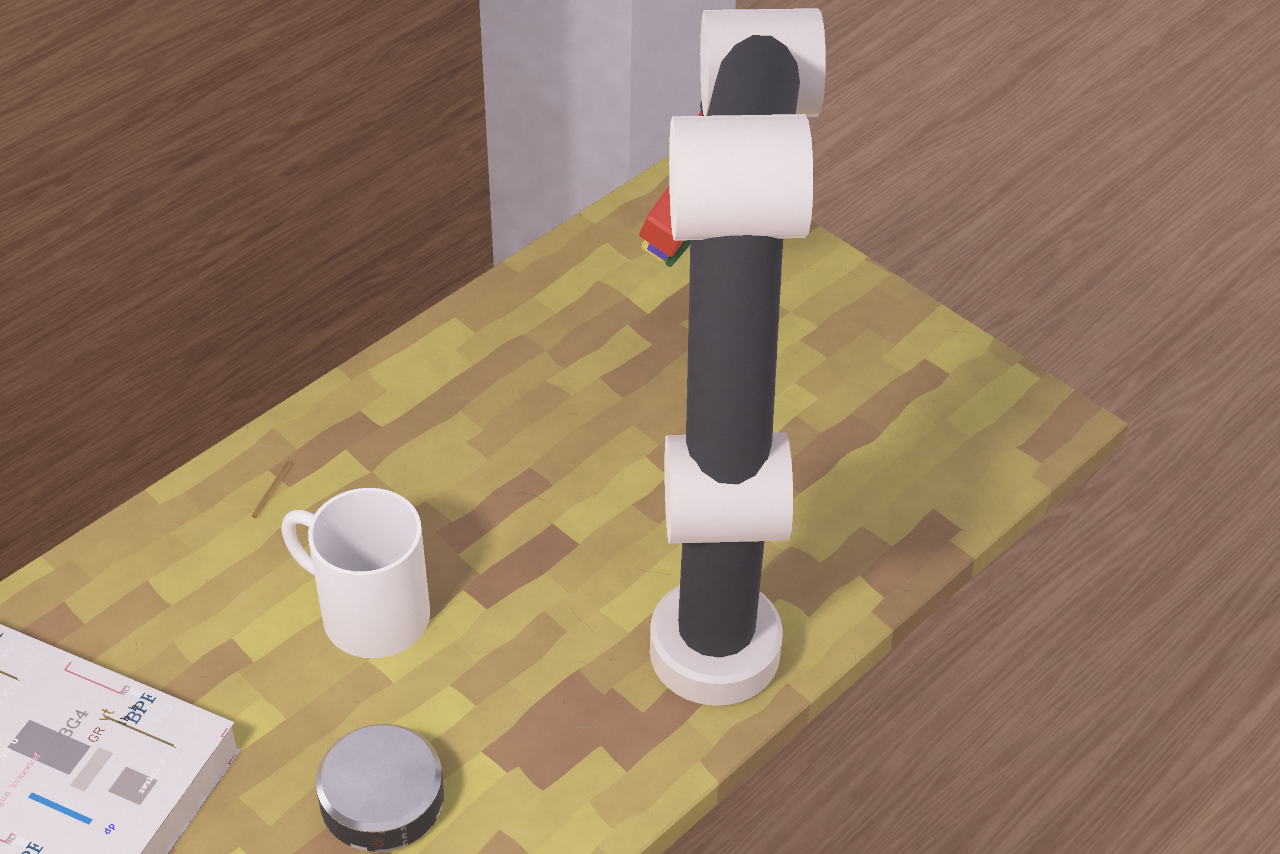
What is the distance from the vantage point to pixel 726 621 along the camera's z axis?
1.34 m

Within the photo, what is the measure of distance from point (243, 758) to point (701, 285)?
483 millimetres

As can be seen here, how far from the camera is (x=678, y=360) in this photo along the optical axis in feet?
5.32

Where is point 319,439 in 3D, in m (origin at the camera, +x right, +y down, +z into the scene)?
(-0.258, 0.010, 1.554)

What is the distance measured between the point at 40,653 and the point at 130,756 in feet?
0.38

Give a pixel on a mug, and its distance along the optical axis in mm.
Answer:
(361, 544), 1432 mm

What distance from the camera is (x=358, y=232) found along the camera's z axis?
2.03 metres

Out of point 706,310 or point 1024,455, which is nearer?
point 706,310

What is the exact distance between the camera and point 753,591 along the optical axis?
1.33 metres

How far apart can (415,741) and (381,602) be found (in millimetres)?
105

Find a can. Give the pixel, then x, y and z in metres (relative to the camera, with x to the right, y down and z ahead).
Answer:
(380,787), at (-0.174, 0.242, 1.297)

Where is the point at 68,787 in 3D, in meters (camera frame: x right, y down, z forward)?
(-0.383, 0.242, 1.293)

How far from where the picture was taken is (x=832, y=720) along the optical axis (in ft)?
7.72

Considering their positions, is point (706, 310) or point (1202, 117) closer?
point (706, 310)

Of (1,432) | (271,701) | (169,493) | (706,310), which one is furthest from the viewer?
(1,432)

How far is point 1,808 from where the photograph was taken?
128.1 centimetres

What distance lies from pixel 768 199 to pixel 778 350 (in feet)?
1.71

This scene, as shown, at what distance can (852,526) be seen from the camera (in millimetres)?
1502

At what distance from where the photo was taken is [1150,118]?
315.0 centimetres
